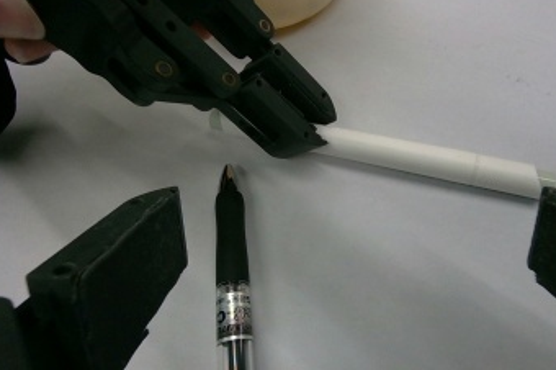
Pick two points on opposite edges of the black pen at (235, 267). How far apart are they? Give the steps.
Actual span: about 1.1 cm
Edge pixels: (215, 268), (248, 267)
Span in pixels = sqrt((248 - 215)^2 + (268 - 267)^2) = 33 px
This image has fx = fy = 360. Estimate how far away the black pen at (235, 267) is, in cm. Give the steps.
Depth = focal length * actual span / span in pixels = 360 * 1.1 / 33 = 12.0 cm
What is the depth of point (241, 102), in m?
0.13
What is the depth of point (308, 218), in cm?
14.5
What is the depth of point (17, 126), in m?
0.20
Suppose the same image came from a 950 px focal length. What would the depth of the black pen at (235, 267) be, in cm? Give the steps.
Depth = focal length * actual span / span in pixels = 950 * 1.1 / 33 = 31.7 cm
